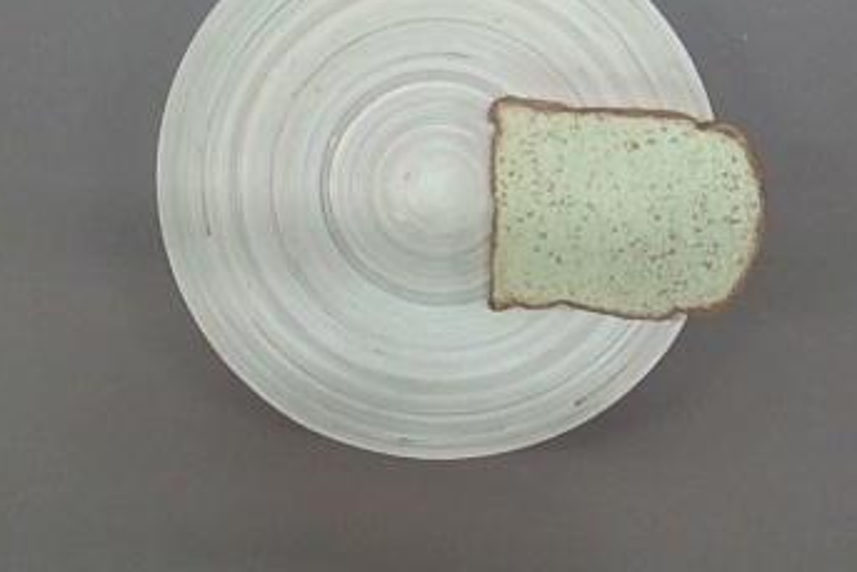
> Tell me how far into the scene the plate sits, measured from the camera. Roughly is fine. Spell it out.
five hundred thirty-three millimetres
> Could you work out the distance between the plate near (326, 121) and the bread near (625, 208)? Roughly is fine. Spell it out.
one hundred seventy millimetres
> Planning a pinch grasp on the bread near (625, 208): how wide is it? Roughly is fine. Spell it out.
one hundred thirty-eight millimetres
